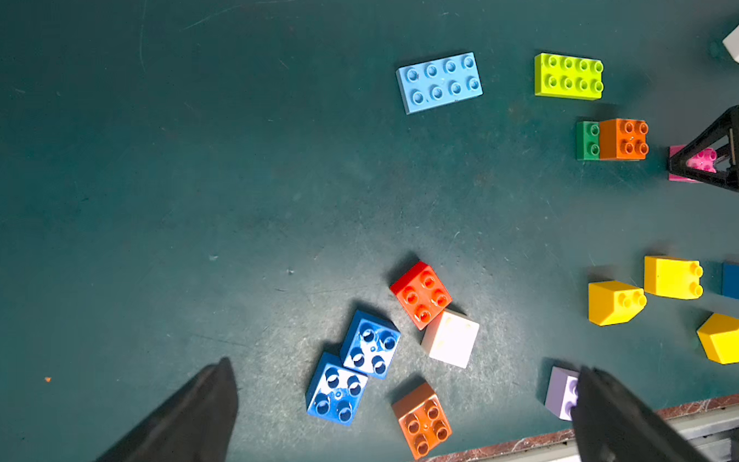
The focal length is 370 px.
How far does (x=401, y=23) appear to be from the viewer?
0.259m

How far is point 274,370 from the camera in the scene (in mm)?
268

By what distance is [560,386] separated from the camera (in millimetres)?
307

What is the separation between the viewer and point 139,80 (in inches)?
9.14

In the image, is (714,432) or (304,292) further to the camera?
(714,432)

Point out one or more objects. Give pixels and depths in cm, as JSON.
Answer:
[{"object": "orange brick", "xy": [624, 139], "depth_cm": 27.6}, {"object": "green brick", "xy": [587, 140], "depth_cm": 29.0}]

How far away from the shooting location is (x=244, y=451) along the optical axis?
26.9 cm

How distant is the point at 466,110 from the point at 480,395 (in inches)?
8.39

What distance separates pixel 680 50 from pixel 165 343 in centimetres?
49.0

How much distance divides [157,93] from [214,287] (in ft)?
0.392

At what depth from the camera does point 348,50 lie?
254 millimetres

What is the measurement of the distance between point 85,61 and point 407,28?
0.670 ft

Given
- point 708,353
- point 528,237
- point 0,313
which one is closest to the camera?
point 0,313

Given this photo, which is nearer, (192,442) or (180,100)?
(192,442)

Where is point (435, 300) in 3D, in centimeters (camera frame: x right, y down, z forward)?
(4.8, 4.5, 26.5)

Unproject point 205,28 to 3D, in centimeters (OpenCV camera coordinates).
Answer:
(-10.4, -12.3, 23.5)

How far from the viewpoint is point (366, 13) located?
254 mm

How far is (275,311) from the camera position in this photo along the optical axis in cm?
26.3
